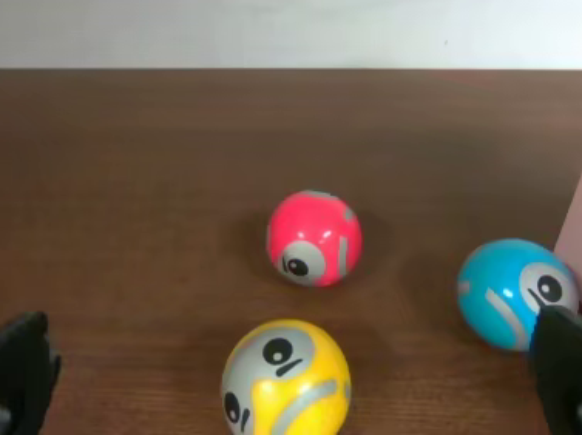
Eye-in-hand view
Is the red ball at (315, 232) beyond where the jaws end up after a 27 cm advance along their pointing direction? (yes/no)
no
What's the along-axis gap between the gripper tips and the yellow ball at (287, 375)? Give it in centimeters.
It's 7.3 cm.
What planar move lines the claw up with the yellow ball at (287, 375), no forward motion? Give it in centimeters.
Approximately 0.4 cm left and 9.6 cm down.
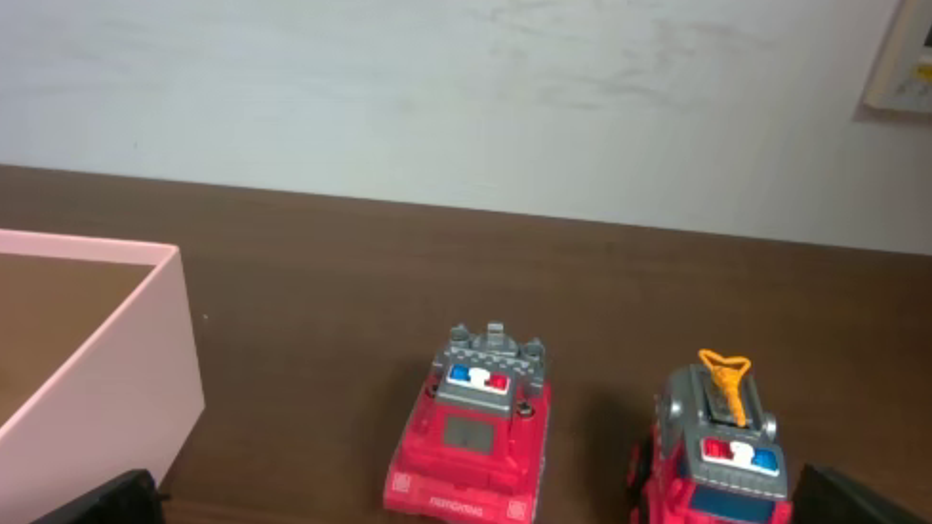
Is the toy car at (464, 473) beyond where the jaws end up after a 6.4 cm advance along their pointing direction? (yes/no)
yes
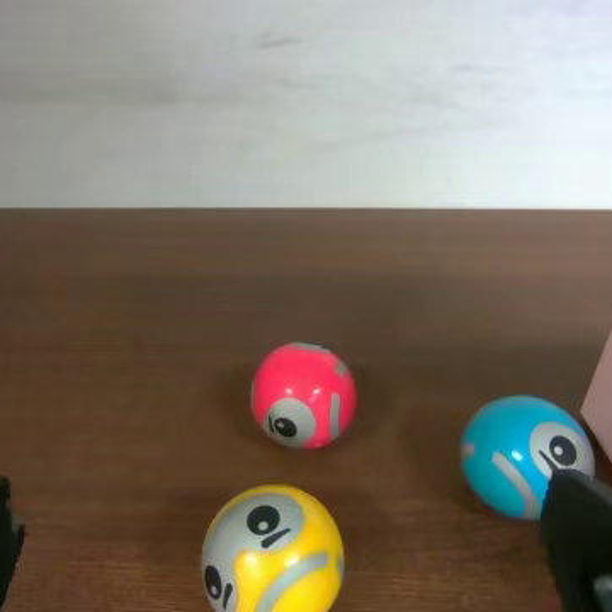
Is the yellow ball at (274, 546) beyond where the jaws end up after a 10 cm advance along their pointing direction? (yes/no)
no
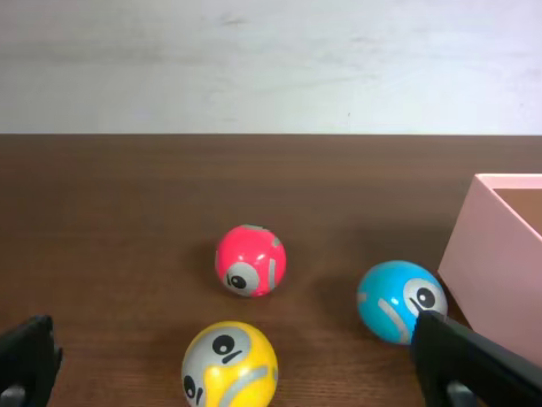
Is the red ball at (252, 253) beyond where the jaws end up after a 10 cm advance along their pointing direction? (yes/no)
yes
